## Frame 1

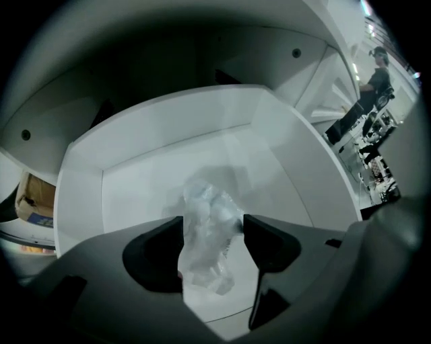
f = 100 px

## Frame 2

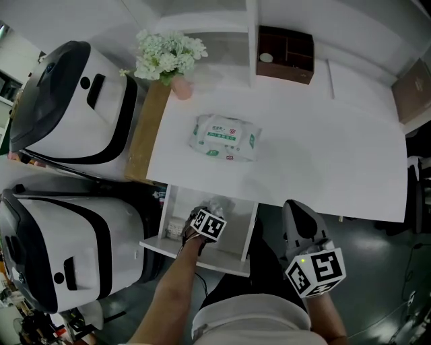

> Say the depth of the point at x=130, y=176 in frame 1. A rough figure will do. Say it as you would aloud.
five inches
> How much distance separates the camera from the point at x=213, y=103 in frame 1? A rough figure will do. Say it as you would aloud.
five inches
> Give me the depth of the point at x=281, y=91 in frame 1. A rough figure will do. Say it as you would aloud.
five inches
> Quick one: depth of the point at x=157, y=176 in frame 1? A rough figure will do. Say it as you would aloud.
five inches
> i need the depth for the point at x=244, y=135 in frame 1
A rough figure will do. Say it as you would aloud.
seven inches
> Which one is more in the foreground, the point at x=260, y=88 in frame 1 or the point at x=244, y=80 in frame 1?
the point at x=260, y=88 in frame 1
